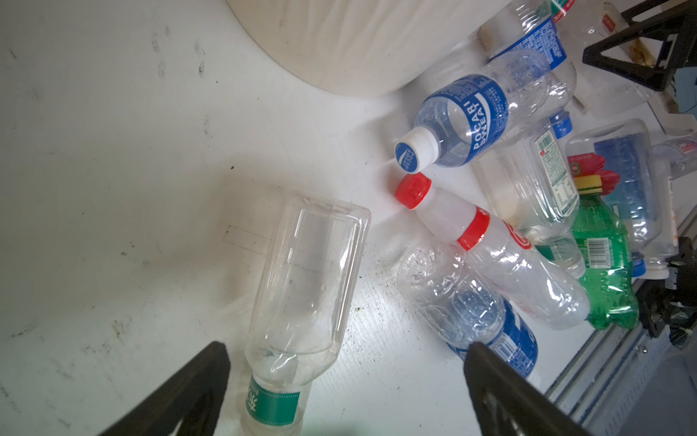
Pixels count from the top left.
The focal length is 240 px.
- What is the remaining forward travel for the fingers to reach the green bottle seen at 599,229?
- Around 16.7 cm
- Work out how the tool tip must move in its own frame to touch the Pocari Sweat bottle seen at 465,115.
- Right: 8.9 cm, then up: 6.9 cm, then forward: 13.2 cm
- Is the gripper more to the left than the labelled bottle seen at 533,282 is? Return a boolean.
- True
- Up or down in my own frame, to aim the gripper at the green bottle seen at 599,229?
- Down
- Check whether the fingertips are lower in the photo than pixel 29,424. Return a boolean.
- False
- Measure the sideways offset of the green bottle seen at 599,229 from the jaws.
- Right: 27.4 cm
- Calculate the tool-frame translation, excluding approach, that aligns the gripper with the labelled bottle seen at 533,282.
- Right: 16.2 cm, then down: 5.5 cm
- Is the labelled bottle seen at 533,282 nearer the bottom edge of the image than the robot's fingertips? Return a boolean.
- False
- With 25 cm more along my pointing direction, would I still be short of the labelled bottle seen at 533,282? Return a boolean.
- False
